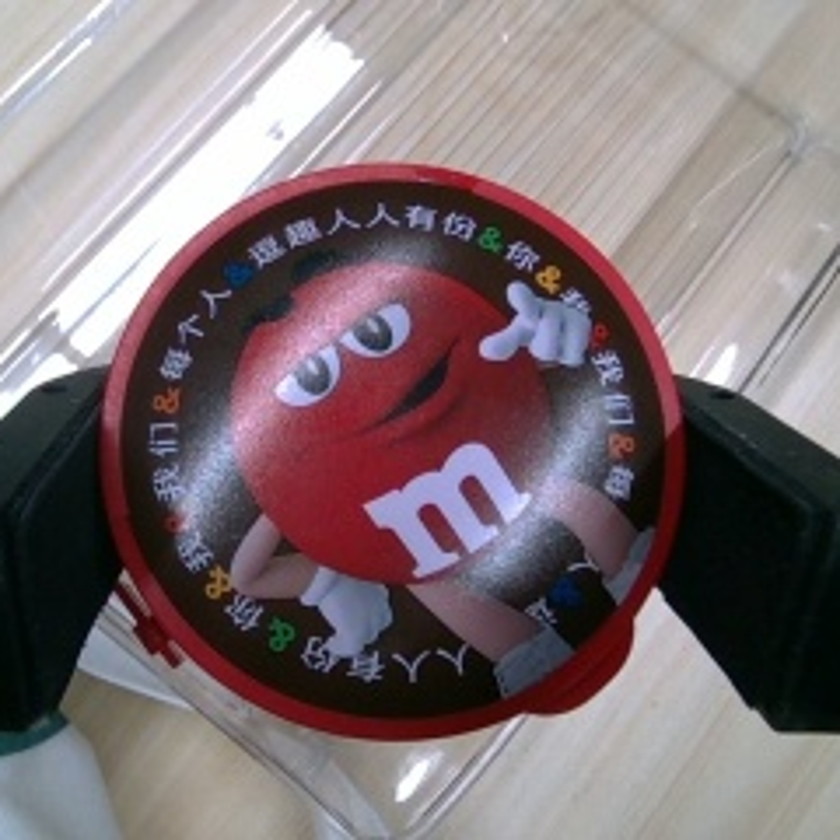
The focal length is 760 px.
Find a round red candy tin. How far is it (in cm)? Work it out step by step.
Pixel: (393, 453)
Opposite edges: (103, 451), (680, 451)
Span in pixels = 680 - 103 = 577 px
True span: about 5.8 cm
Depth = focal length * true span / span in pixels = 760 * 5.8 / 577 = 7.6 cm
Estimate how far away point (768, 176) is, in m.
0.254
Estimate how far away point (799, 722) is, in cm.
7.3
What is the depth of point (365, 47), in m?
0.253
